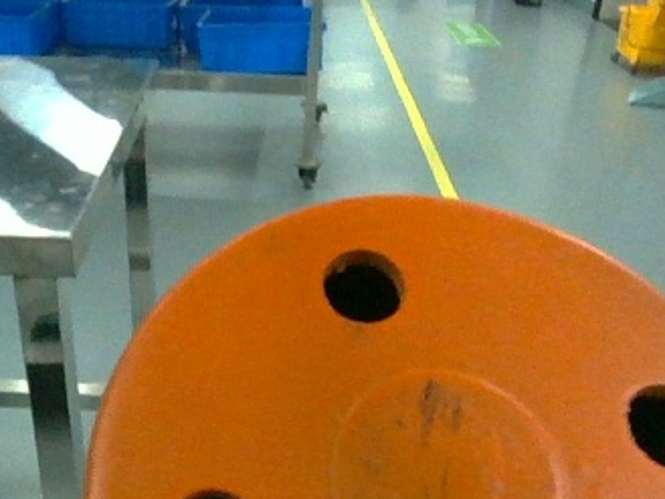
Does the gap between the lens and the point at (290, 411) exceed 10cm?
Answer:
no
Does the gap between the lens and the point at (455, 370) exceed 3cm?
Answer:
yes
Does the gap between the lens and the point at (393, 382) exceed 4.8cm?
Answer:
yes
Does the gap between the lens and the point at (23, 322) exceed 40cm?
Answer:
yes
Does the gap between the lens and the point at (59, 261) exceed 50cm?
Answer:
yes
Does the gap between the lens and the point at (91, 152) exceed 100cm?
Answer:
no
